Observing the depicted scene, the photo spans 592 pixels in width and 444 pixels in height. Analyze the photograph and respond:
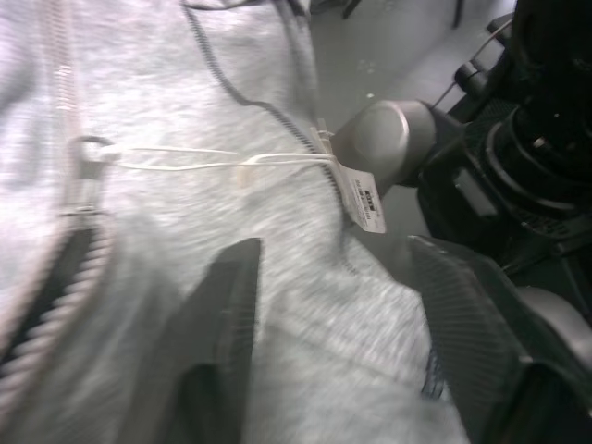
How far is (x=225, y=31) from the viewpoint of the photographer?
221 mm

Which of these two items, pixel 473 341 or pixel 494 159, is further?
pixel 494 159

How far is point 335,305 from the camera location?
13.0 cm

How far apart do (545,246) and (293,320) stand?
25.0 cm

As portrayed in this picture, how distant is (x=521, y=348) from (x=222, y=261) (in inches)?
2.38

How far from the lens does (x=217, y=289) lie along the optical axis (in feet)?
0.243

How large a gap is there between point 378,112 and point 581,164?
0.635 feet

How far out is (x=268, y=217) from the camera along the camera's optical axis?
0.153 m

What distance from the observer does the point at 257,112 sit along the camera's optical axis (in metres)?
0.202

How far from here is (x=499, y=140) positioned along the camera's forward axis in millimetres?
284

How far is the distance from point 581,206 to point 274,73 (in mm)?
246

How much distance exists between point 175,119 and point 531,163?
9.53 inches

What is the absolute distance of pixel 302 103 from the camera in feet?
0.742

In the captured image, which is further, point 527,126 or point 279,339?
point 527,126

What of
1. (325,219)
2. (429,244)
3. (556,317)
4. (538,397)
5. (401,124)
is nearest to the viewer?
(538,397)

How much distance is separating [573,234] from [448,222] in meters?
0.097

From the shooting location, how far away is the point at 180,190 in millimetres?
146

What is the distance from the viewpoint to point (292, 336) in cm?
11.9

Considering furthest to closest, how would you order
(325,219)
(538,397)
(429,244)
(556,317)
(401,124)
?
(401,124) > (556,317) > (325,219) > (429,244) > (538,397)

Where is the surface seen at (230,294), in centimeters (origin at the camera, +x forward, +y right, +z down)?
(7.2, -1.3, 1.4)

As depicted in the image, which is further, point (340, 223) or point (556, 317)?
point (556, 317)

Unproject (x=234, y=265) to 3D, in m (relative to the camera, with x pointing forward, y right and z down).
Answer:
(0.082, -0.014, 0.009)

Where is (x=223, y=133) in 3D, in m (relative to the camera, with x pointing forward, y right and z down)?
(0.183, -0.036, -0.045)
